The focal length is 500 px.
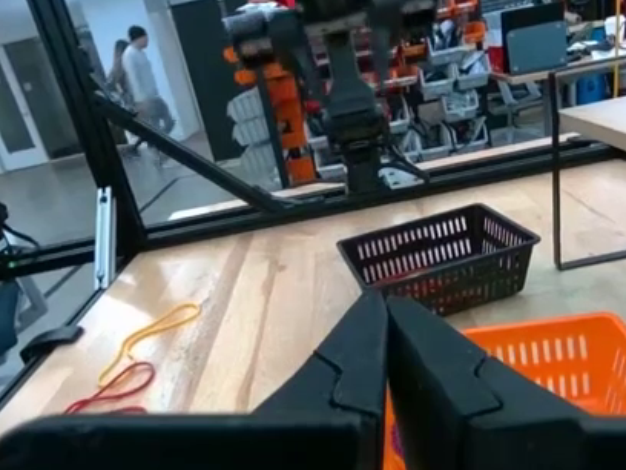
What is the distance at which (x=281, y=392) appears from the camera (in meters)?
0.07

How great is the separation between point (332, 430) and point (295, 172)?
9.074ft

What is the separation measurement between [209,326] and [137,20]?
12.138 ft

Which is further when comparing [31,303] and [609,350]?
[31,303]

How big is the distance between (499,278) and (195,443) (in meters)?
0.42

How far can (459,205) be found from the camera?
66.8cm

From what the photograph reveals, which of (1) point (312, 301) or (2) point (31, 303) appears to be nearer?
(1) point (312, 301)

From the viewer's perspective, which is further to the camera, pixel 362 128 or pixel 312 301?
pixel 362 128

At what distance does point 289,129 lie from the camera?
2.70 m

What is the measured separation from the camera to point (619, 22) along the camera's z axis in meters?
2.10

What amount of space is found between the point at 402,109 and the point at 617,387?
2.08 m

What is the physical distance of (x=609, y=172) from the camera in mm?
643

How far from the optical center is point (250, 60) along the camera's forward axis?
449mm

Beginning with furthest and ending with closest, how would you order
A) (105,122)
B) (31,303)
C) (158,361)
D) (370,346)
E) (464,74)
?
(464,74) → (31,303) → (105,122) → (158,361) → (370,346)

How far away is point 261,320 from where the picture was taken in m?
0.51

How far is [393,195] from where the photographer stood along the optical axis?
28.48 inches

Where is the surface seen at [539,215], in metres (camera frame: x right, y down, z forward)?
(0.269, -0.023, 0.579)

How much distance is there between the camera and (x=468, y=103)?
2178 millimetres

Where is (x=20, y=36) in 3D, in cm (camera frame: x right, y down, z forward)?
(-204.3, -139.2, 352.7)

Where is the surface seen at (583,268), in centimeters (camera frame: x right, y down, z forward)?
(25.3, 3.1, 45.4)

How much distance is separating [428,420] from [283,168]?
2.74 m

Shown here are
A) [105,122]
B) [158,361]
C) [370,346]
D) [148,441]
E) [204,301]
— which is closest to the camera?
[148,441]

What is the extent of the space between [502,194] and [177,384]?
0.47 metres
